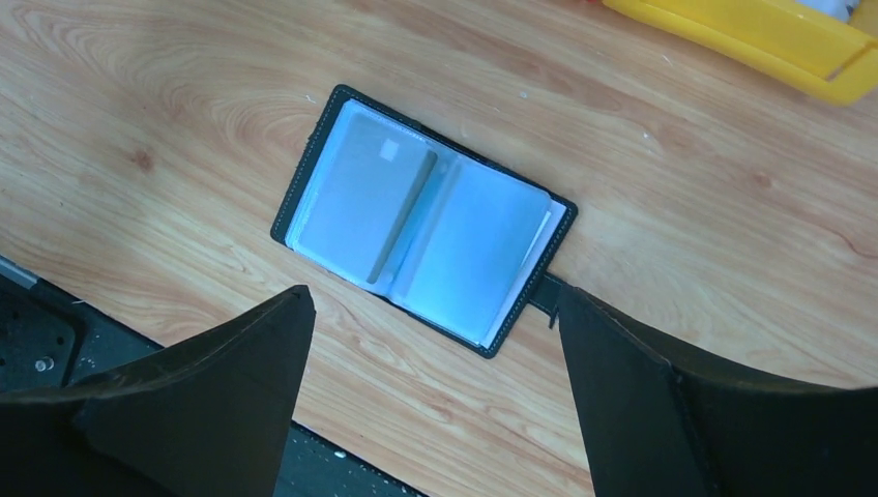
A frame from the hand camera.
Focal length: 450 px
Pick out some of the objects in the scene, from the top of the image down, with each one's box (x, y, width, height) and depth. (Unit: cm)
yellow plastic bin: [603, 0, 275, 105]; 18.6 cm
open black wallet: [271, 85, 307, 273]; 25.6 cm

